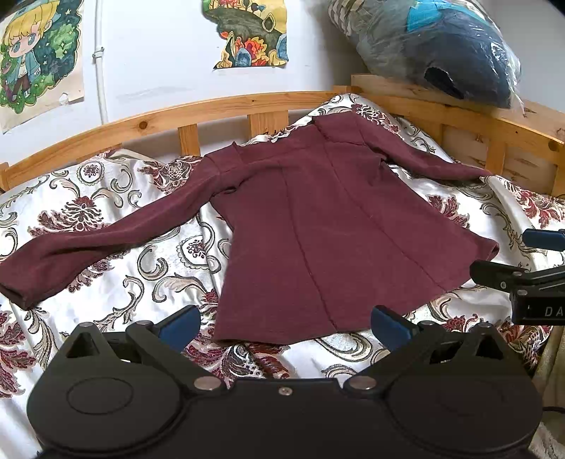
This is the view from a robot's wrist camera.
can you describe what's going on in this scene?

a dark maroon long-sleeved garment is spread out on a bed with a white patterned cover, its sleeves stretched out to the sides. a wooden rail runs behind it, with a stuffed plastic bag resting on top and colorful pictures on the white wall. black gripper parts with blue tips show at the bottom, and another black device pokes in from the right.

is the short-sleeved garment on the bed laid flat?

it's laid out pretty flat, but its sleeves are long, not short.

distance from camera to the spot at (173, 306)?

Around 28.7 cm

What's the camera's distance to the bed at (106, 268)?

Around 30.9 cm

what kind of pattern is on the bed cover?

swirly floral and paisley-like scrolls

